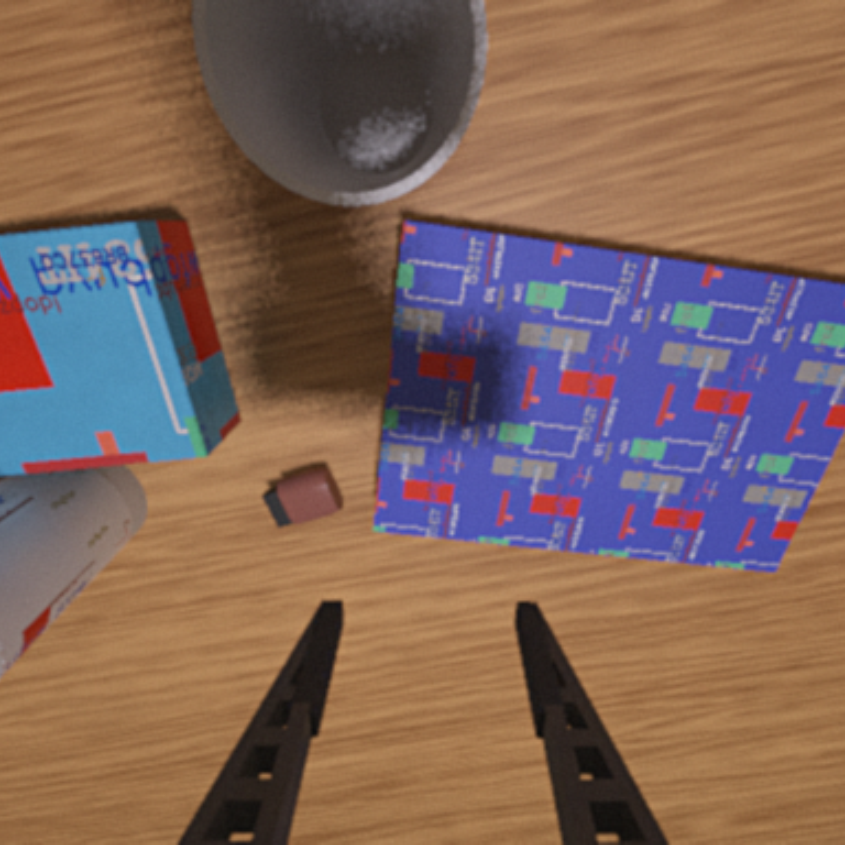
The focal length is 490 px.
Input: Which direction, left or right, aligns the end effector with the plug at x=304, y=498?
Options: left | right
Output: left
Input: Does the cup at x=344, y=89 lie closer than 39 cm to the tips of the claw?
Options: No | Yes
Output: Yes
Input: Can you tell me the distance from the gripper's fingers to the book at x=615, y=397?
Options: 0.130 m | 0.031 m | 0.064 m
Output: 0.130 m
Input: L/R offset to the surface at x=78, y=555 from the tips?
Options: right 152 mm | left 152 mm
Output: left 152 mm
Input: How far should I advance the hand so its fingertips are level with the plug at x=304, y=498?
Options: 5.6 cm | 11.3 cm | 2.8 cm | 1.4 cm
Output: 11.3 cm
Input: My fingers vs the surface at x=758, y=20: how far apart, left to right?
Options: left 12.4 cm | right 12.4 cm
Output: right 12.4 cm
